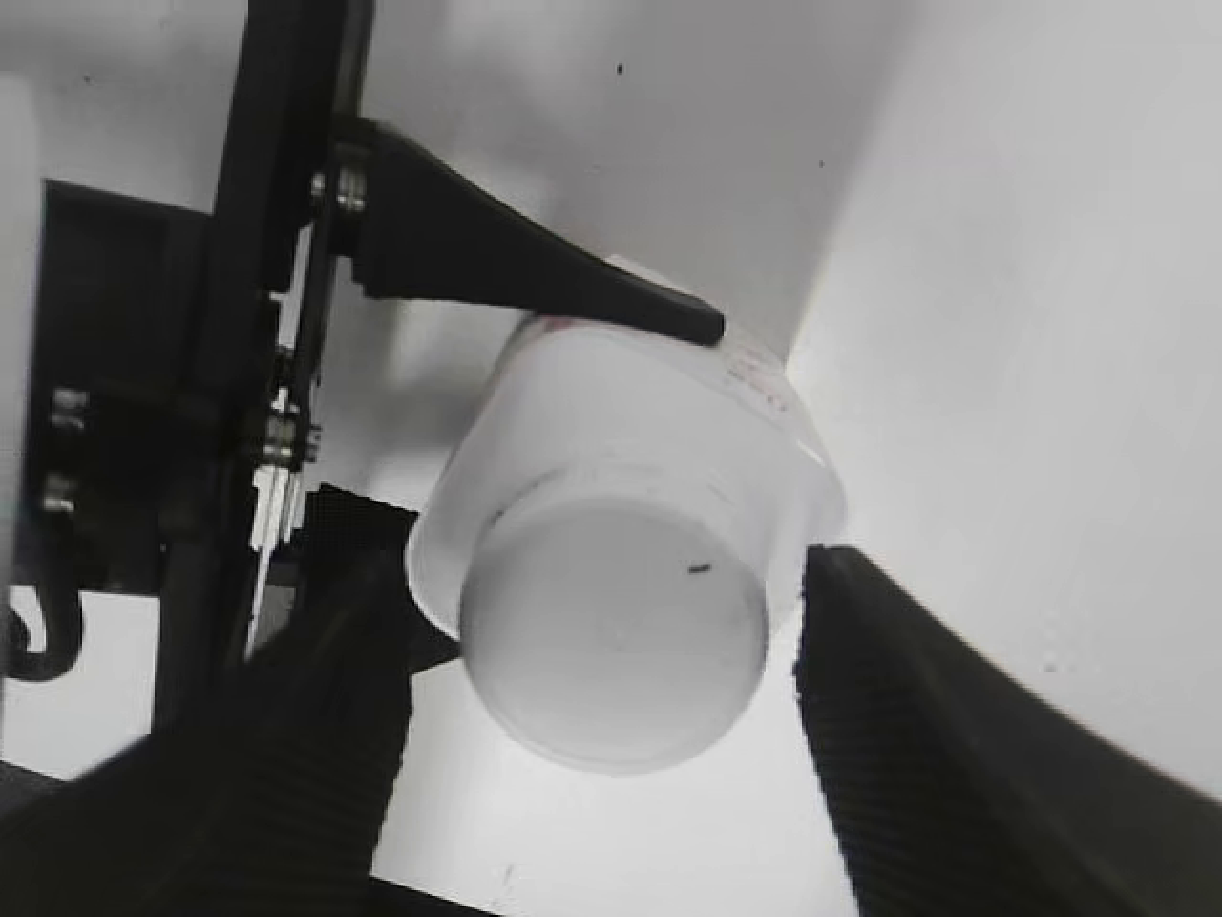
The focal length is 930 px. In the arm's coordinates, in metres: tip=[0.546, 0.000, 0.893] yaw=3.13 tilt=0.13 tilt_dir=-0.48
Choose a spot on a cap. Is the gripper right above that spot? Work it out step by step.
Cap: pixel (615, 637)
Going straight down, the gripper lands at: (606, 620)
Offset right in the picture: about 0.002 m
Offset up in the picture: about 0.003 m
Picture right, in the arm's axes = (cos(yaw), sin(yaw)) = (cos(3.13), sin(3.13)) = (-1.000, 0.012)
Picture up, in the arm's axes = (-sin(yaw), cos(yaw)) = (-0.012, -1.000)
Move = offset right * picture right + offset up * picture up = 0.002 * (-1.000, 0.012) + 0.003 * (-0.012, -1.000) = (-0.002, -0.003) m
New position = tip + move = (0.546, 0.000) + (-0.002, -0.003) = (0.544, -0.003) m
Length of the move = sqrt((-0.002)^2 + (-0.003)^2) = 0.004 m
Lined up (within 0.02 m)? 0.004 < 0.02, so yes
